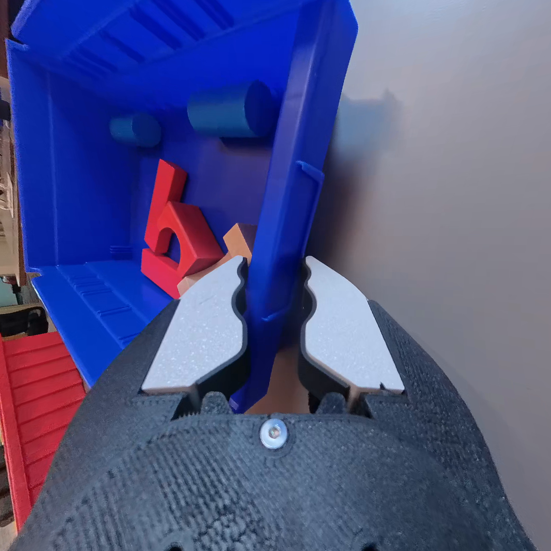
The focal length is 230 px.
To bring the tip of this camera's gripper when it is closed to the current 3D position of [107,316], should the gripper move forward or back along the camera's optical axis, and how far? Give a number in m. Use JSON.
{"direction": "forward", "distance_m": 0.054}

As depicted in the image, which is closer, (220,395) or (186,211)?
(220,395)

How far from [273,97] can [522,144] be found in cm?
13.3

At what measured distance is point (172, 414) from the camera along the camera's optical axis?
56mm

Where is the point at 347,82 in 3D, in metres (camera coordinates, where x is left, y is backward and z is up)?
(-0.041, -0.132, 0.110)

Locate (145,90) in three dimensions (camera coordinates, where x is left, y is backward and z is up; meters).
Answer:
(0.114, -0.203, 0.162)

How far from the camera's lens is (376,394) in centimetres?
6.2

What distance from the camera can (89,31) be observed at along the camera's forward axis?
14.7 centimetres

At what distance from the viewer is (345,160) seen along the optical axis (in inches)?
5.37

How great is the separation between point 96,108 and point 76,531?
0.344m

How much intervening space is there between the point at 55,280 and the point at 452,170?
0.342 meters

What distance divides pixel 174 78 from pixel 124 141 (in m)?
0.121

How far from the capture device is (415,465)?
45 mm

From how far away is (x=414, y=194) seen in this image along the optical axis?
0.385ft

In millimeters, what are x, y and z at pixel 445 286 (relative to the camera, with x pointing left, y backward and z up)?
(-83, -112, -5)

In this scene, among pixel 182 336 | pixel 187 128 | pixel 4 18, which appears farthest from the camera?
pixel 4 18

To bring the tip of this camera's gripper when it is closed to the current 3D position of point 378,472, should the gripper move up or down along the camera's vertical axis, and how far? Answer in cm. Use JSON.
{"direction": "down", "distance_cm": 4.7}

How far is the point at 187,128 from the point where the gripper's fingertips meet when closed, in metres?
0.171

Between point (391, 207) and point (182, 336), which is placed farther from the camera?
point (391, 207)

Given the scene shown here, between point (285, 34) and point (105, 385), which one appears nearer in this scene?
point (105, 385)

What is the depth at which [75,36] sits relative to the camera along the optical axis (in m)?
0.157

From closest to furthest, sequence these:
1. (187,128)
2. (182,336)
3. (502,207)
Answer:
(182,336) → (502,207) → (187,128)

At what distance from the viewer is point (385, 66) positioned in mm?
120

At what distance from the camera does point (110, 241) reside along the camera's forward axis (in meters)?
0.301

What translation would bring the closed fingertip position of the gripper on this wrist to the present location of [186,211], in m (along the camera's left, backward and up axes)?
(0.077, -0.056, 0.047)

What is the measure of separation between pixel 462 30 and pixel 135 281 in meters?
0.315

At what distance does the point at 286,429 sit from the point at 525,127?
0.462 feet
